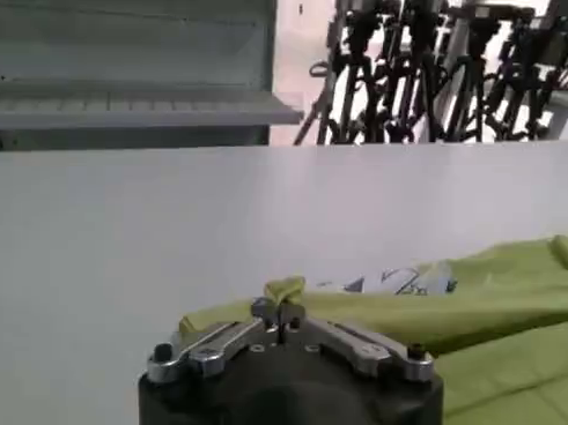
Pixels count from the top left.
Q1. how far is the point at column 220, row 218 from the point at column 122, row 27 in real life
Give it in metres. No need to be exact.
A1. approx. 1.03 metres

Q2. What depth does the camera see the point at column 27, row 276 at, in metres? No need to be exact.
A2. approx. 0.27 metres

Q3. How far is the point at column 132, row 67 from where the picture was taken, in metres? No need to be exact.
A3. approx. 1.18 metres

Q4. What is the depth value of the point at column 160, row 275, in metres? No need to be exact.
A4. approx. 0.29 metres

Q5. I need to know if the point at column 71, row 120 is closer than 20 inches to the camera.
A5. no

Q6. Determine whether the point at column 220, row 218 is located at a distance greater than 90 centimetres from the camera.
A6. no

